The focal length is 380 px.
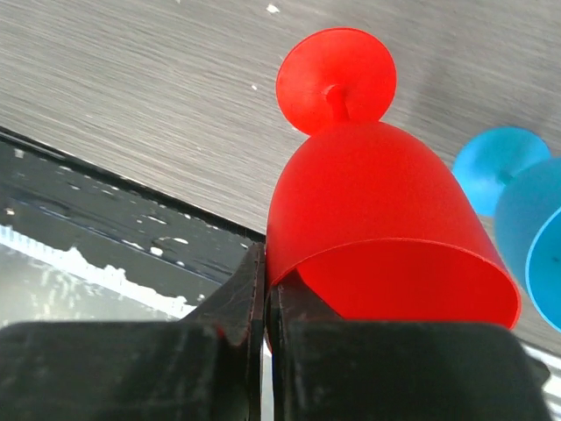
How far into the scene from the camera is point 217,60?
32.4cm

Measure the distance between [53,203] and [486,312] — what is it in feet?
1.409

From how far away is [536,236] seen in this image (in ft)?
0.526

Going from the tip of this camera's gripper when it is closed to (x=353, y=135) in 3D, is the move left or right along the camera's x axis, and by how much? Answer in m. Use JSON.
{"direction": "right", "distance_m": 0.030}

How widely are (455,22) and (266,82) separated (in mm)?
150

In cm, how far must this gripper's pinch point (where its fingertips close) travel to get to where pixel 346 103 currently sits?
12.4

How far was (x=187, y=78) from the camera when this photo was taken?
13.17 inches

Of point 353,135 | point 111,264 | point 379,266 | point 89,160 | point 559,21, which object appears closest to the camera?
point 353,135

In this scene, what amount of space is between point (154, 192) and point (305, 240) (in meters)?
0.316

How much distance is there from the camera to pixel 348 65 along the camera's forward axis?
0.726 ft

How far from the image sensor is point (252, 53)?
0.317 meters

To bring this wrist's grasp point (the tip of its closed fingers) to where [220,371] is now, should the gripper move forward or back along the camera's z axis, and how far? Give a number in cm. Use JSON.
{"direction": "back", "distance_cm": 10.7}

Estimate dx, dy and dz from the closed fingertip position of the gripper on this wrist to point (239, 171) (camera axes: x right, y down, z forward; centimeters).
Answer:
(-3.4, -5.4, 20.6)

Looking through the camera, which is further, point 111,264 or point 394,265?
point 111,264

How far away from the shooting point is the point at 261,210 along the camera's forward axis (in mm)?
365

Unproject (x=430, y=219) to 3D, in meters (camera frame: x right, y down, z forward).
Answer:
(0.040, 0.002, 0.101)

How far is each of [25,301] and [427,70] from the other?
517mm

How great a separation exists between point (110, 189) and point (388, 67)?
29.9 centimetres

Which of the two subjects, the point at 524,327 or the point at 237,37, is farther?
the point at 524,327

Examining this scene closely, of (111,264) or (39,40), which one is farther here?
(111,264)

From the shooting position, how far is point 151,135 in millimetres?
361

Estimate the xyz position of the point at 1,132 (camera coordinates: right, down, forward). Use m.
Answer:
(-0.296, -0.083, 0.394)

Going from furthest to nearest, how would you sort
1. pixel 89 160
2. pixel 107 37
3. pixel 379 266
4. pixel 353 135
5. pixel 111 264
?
1. pixel 111 264
2. pixel 89 160
3. pixel 107 37
4. pixel 379 266
5. pixel 353 135

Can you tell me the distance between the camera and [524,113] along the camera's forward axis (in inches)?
11.50

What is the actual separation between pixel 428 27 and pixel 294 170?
0.730 feet

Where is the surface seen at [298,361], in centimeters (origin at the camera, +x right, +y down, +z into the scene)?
(0.2, 1.3, 3.3)

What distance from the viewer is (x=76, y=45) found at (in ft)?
1.129
